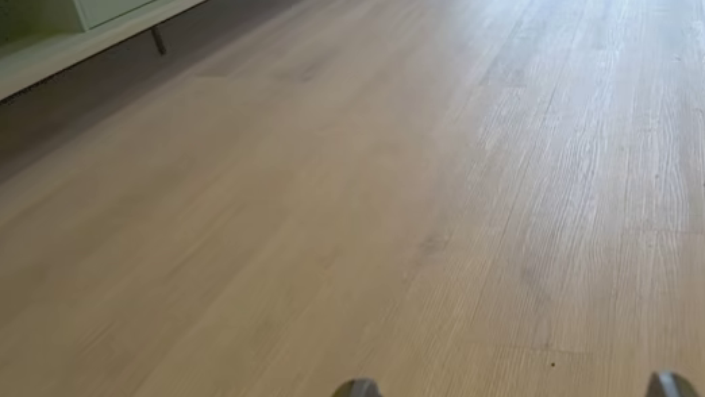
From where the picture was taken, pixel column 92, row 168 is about 1.50 meters away.
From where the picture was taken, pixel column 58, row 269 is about 1.17 meters away.
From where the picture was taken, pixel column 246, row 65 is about 1.97 meters away.
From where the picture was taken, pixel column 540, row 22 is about 2.05 meters away.
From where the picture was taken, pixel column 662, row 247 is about 0.95 meters away.
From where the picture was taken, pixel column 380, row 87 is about 1.70 meters away.
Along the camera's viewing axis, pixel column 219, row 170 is 1.41 meters out.
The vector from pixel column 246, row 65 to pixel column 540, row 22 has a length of 0.86 meters.
